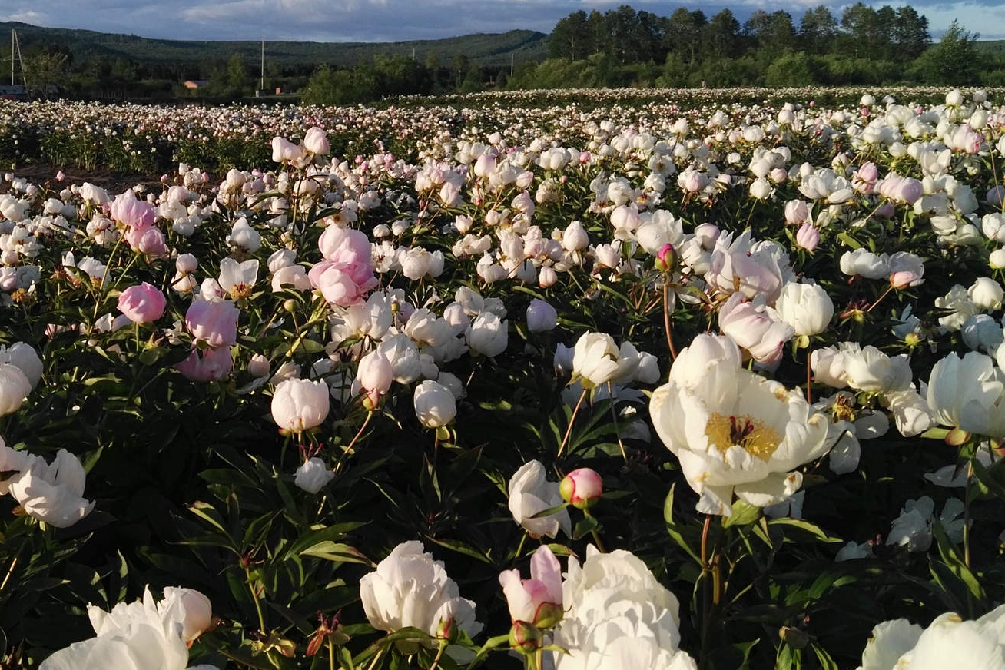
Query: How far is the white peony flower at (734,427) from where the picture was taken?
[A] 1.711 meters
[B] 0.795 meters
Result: [B]
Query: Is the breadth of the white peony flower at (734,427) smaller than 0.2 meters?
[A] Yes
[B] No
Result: [A]
